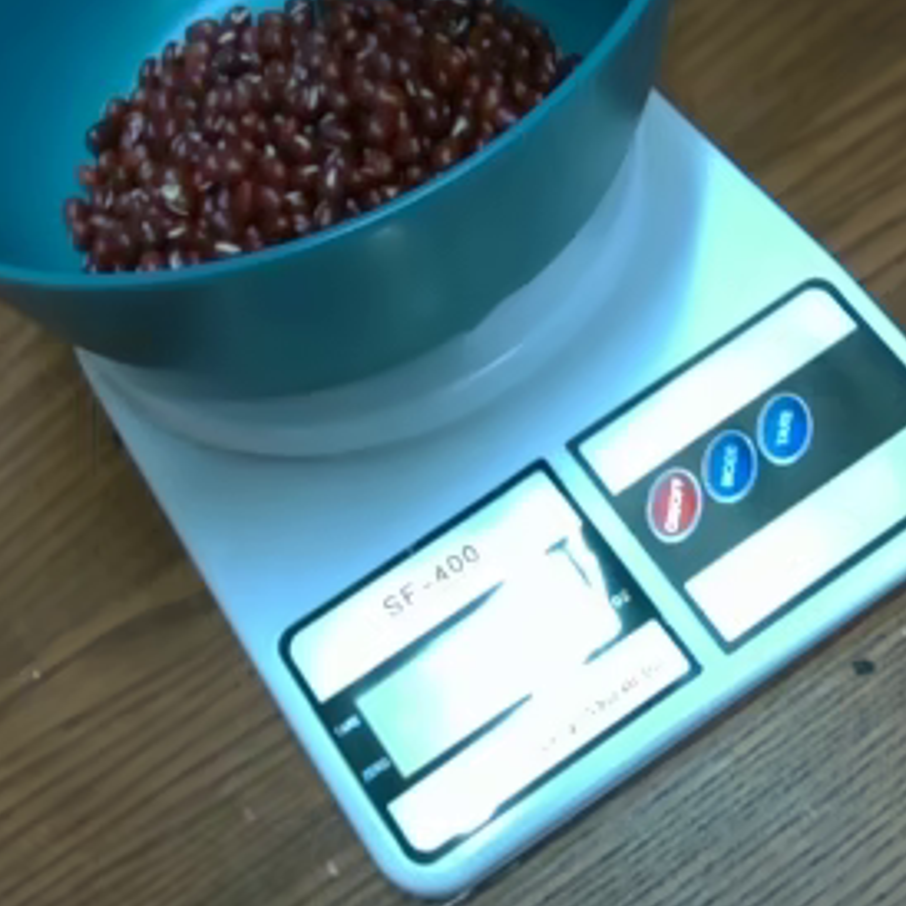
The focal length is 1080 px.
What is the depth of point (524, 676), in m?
0.215
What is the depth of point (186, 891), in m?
0.227
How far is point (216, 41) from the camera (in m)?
0.257
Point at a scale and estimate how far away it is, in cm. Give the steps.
Location: (534, 537)
Endpoints: (244, 640), (847, 278)
Size in pixels = √((847 - 244)² + (640 - 278)²) = 703 px
Actual size ≈ 15.1 cm
Distance = focal length · actual size / size in pixels = 1080 · 15.1 / 703 = 23.2 cm
